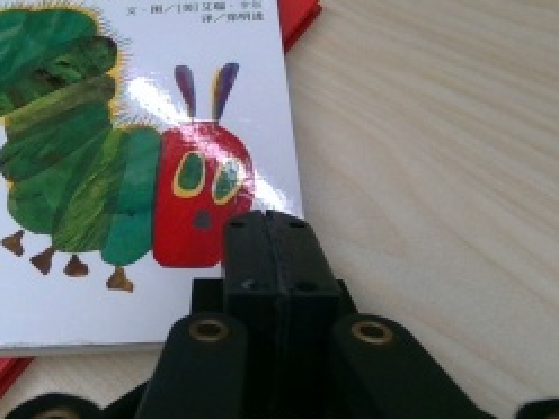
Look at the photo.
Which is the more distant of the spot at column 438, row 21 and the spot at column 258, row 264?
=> the spot at column 438, row 21
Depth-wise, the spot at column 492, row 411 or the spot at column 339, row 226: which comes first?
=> the spot at column 492, row 411
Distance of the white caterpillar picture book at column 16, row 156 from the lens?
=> approximately 13.5cm
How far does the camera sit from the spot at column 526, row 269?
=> approximately 14.8cm
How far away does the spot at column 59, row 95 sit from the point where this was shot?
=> approximately 14.5cm
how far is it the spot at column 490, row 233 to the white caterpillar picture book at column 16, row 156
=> approximately 14.1cm
